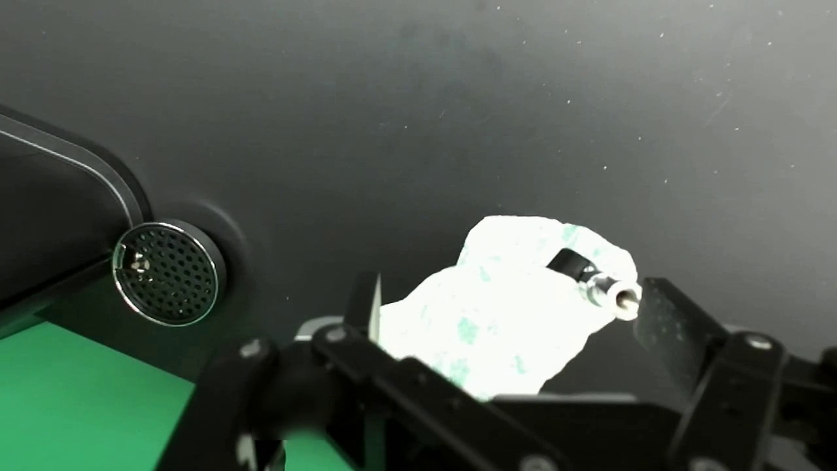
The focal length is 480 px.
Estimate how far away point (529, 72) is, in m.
0.345
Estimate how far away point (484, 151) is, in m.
0.365
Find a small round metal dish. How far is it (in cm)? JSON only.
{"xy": [169, 273], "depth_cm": 39.4}
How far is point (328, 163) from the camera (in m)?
0.381
